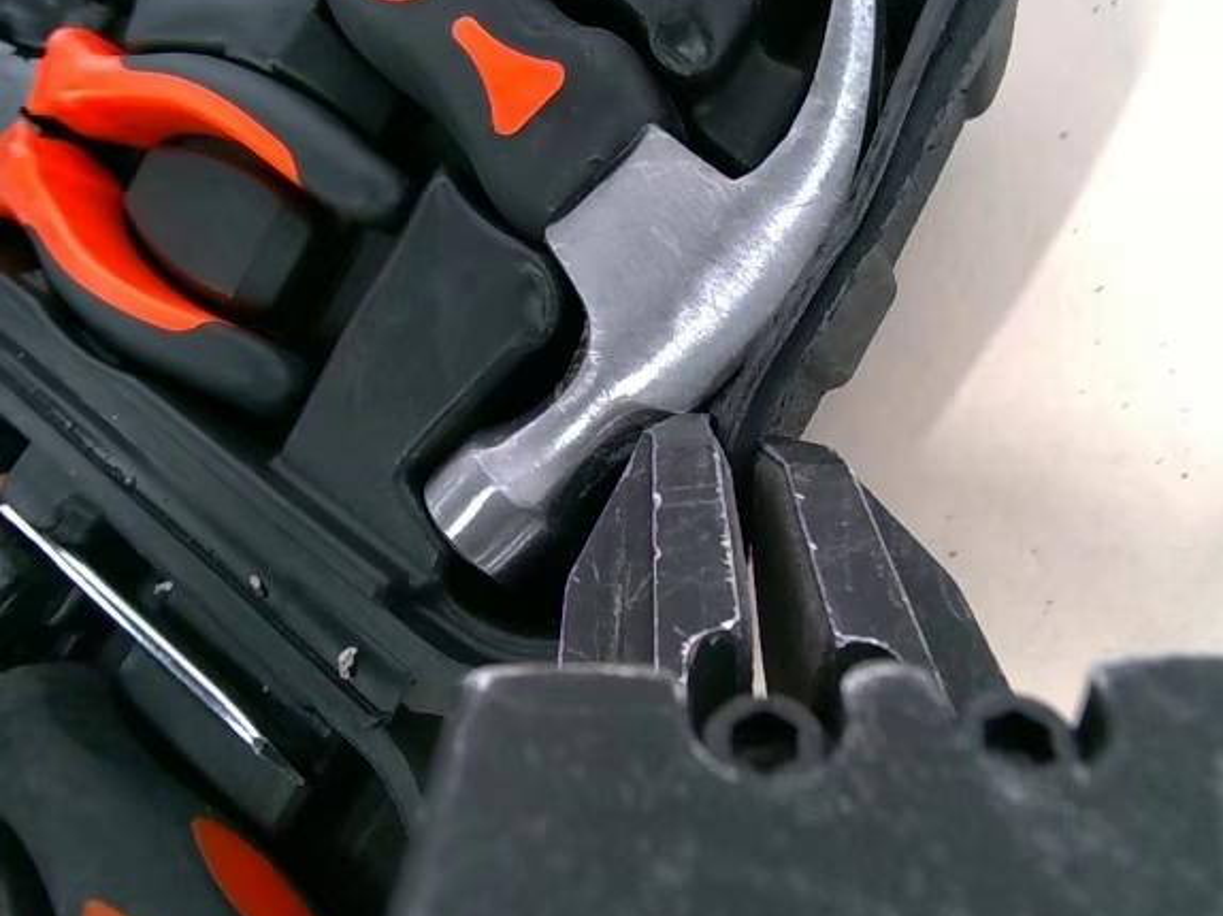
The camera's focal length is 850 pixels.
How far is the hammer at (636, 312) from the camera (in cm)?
10.8
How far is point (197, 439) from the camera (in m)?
0.137
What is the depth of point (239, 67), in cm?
15.2
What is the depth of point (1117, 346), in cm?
12.9
